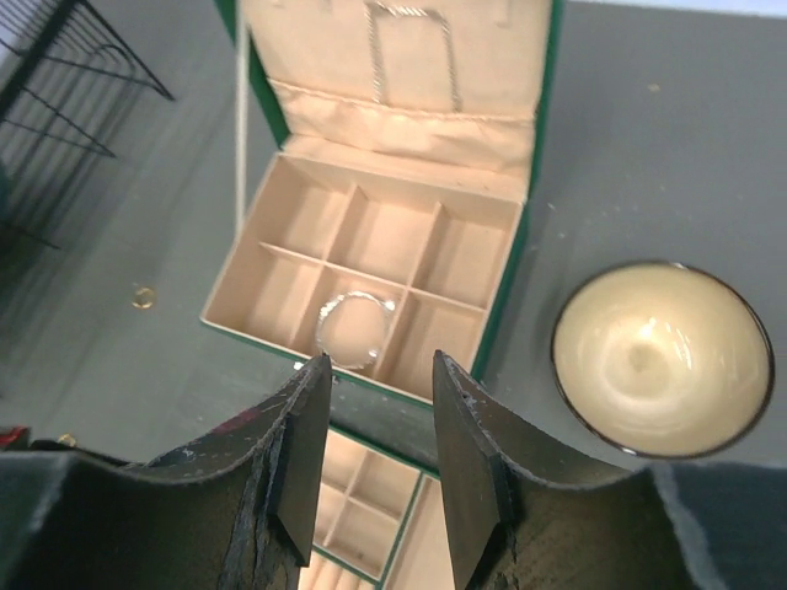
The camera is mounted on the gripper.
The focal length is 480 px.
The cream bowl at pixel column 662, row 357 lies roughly 28.7cm from the fingertips.
